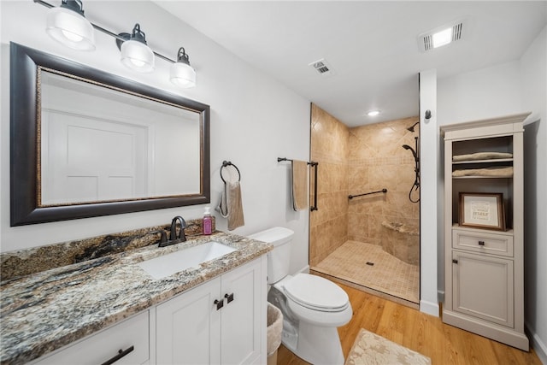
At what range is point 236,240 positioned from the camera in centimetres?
129

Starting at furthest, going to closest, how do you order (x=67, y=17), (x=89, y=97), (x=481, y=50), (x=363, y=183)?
(x=363, y=183)
(x=481, y=50)
(x=89, y=97)
(x=67, y=17)

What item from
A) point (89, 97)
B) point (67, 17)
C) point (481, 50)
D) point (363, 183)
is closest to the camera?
point (67, 17)

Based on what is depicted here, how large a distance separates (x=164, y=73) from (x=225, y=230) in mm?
1168

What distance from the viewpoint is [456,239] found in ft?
5.75

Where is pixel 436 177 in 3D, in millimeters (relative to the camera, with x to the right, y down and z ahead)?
(1527, -48, 1895)

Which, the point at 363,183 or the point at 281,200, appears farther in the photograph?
the point at 363,183

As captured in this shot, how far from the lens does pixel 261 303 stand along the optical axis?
3.80 ft

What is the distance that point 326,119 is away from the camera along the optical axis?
308 cm

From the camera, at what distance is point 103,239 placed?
3.34 ft

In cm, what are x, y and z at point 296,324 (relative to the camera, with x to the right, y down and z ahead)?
(18, 114, 162)

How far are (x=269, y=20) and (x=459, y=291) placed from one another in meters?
2.64

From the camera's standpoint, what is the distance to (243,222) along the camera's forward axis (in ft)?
5.29

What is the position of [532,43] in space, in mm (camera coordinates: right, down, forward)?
(1992, -1070, 1552)

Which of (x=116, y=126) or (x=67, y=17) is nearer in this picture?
(x=67, y=17)

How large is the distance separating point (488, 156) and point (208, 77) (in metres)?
2.36

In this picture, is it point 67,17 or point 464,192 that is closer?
point 67,17

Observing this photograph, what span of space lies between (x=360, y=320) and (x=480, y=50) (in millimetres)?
2527

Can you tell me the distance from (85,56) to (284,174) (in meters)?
1.73

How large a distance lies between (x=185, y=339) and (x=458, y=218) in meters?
2.33

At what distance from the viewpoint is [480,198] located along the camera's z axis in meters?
1.76

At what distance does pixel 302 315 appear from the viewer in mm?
1415

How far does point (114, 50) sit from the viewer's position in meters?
1.08
